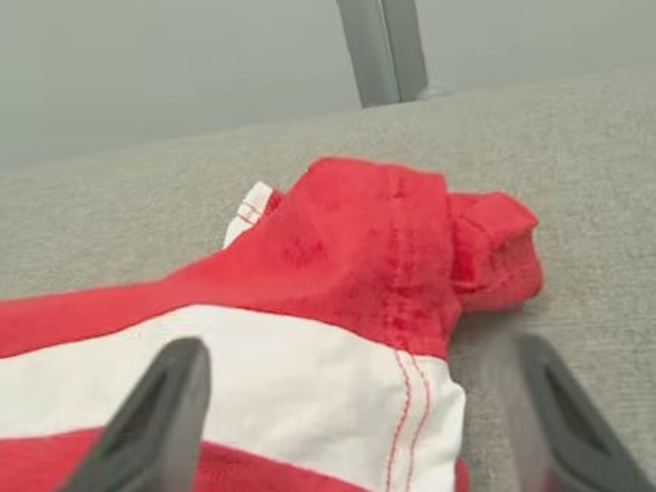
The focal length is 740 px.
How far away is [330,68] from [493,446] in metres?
0.589

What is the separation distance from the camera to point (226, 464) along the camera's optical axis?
15.5cm

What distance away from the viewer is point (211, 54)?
75.1cm

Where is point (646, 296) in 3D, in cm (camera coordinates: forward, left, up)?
(23.2, -10.1, -1.6)

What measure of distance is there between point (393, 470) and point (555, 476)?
83mm

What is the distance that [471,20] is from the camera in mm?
705

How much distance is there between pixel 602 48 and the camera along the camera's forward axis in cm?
69.8

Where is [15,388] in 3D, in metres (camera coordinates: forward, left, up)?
(0.187, 0.080, -0.037)

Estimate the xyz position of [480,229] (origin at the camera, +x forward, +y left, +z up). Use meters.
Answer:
(0.219, -0.045, 0.004)

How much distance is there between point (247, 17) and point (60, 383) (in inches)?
23.55

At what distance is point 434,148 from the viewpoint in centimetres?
35.3

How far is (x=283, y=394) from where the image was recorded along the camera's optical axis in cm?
16.4

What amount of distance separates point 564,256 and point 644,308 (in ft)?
0.123

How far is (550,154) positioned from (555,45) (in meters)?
0.424

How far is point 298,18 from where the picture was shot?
71.8 cm

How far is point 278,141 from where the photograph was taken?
1.354 feet

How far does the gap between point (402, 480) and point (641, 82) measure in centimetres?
29.0

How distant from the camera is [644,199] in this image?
0.907 feet
